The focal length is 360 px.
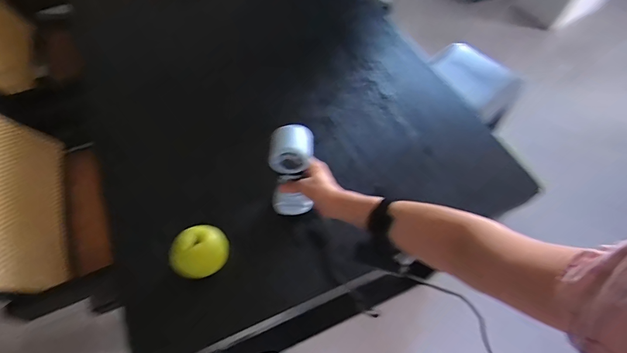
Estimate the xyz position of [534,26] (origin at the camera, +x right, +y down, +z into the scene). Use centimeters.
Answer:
(112.7, -77.3, 193.2)

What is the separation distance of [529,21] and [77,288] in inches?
86.57

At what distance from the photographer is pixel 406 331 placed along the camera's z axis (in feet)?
3.695

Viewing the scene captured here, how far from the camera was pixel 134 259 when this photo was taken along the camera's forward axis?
70.5cm

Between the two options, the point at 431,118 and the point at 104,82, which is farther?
the point at 431,118

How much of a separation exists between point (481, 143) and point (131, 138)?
696mm

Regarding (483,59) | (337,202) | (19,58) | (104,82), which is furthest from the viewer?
(483,59)

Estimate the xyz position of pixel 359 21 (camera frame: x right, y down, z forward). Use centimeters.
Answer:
(11.5, -38.9, 92.0)

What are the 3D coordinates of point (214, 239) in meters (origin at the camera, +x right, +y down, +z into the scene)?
(-0.162, 0.103, 0.586)

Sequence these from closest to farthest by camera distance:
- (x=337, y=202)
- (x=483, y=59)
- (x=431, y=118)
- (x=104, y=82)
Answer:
(x=337, y=202), (x=104, y=82), (x=431, y=118), (x=483, y=59)

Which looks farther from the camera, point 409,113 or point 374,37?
point 374,37

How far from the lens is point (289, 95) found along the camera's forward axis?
754 millimetres

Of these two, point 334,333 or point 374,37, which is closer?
point 374,37

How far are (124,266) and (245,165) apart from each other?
1.019 ft

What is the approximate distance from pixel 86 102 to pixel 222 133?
0.266 meters

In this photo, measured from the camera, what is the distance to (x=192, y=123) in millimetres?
703

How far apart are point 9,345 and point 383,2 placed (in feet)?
7.511

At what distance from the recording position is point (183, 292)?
2.393 feet

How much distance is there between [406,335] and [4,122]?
1.214 m

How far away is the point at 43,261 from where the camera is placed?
719 millimetres

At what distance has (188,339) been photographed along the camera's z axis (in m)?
0.713

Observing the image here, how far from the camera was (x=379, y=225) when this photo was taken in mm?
497

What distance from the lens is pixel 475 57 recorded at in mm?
1233
